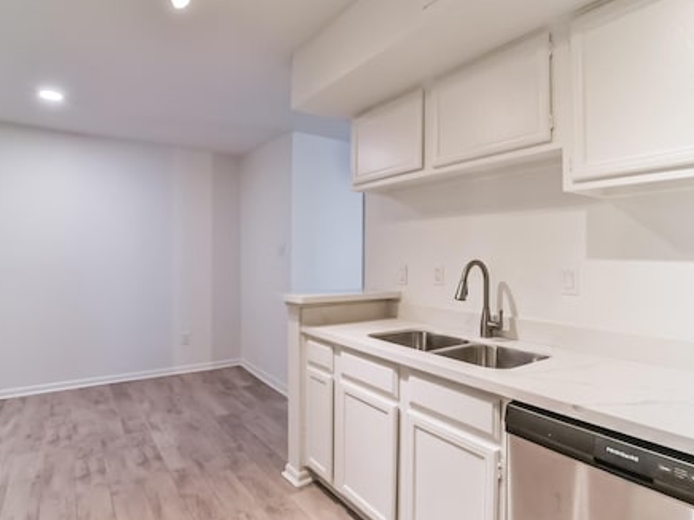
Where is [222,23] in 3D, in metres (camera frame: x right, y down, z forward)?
(-0.64, -1.21, 2.08)

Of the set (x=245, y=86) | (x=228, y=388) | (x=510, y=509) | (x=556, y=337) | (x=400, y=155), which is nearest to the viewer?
(x=510, y=509)

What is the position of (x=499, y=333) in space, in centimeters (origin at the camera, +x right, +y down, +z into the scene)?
(72, 35, 208)

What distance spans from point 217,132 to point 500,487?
3634mm

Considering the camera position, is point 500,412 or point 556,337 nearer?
point 500,412

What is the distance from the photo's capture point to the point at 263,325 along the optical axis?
14.3ft

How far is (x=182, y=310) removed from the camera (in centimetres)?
450

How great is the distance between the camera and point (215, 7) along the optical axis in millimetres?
1945

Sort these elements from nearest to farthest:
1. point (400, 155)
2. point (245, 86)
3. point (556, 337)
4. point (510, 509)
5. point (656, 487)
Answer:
point (656, 487), point (510, 509), point (556, 337), point (400, 155), point (245, 86)

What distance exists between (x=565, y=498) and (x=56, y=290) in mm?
4247

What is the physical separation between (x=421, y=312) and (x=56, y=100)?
3100 millimetres

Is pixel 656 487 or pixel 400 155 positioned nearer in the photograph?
pixel 656 487

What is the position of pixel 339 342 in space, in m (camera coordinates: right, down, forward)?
(-0.04, 0.41, 2.10)

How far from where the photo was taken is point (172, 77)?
8.82 ft

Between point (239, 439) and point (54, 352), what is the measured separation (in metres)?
2.22

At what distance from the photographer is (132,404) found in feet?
11.6

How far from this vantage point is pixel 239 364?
4817 millimetres

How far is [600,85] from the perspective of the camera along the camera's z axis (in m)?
1.48

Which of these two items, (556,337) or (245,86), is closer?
(556,337)

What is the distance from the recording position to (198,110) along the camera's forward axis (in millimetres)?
3324

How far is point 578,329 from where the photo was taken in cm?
182

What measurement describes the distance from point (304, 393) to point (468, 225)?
51.6 inches

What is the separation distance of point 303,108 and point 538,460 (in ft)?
6.98
